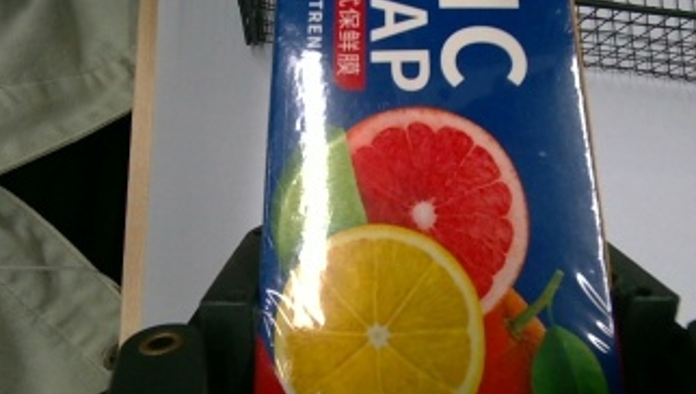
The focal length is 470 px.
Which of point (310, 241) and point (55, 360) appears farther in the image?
point (55, 360)

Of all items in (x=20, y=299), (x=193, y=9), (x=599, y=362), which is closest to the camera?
(x=599, y=362)

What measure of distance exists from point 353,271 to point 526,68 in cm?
4.5

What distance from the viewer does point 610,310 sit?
0.07m

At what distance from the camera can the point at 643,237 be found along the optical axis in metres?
0.29

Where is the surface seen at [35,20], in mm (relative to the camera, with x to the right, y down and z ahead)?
(-189, -107, 298)

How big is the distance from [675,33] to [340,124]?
0.35m

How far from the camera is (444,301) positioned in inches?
2.70

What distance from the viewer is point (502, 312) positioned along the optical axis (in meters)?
0.07

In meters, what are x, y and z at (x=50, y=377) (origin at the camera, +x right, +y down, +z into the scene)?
(-0.171, 0.104, 0.275)

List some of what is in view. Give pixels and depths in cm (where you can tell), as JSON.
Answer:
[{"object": "black wire basket", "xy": [673, 22]}, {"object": "box", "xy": [424, 226], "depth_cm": 7.2}]

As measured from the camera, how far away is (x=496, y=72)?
8.0 centimetres

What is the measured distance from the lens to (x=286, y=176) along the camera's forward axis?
0.08 meters

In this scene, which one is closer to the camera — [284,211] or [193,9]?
[284,211]

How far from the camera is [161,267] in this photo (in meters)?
0.26

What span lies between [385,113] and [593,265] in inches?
1.59

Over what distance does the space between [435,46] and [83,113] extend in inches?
10.89

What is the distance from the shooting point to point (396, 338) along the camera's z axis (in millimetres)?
68
